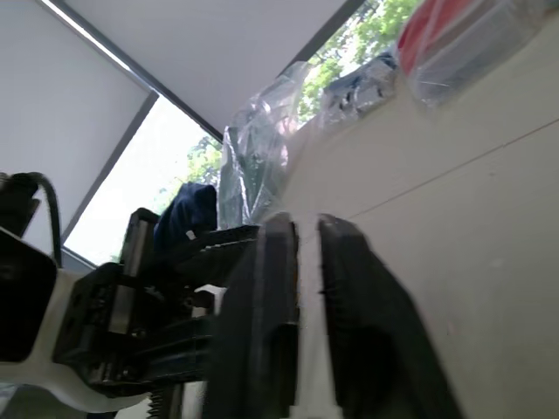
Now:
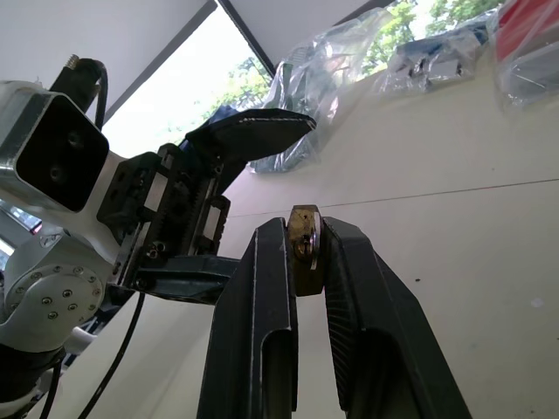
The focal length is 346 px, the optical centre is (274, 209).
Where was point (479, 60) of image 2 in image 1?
[396, 81]
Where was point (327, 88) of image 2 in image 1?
[273, 139]
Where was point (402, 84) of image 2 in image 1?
[336, 117]
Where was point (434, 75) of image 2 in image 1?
[361, 103]
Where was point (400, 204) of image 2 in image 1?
[361, 219]
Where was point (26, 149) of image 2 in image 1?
out of view
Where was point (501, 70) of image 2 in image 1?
[410, 81]
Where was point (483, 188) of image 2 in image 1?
[427, 182]
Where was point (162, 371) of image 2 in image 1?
out of view
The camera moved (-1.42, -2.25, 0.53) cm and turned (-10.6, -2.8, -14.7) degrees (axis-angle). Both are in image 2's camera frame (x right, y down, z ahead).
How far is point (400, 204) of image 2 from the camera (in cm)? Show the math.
In image 1: (361, 219)
Lens distortion: small
Corrected for the turn = (361, 219) rotated by (10.6, 2.8, 14.7) degrees = (382, 180)
Parallax in y = 180 - 204 = -24 px
Pixels from centre = 180 - 209 = -29 px
Depth = (focal length · move down - pixels from centre · move ahead) / parallax = (346 · (-2.25) - (-29) · 0.53) / (-24) = (-778.5 - (-15.37)) / (-24) = -763.13 / (-24) = 31.8 cm
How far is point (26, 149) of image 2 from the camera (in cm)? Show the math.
In image 1: out of view, so can't triangulate
Depth by eye ≈ 12.8 cm
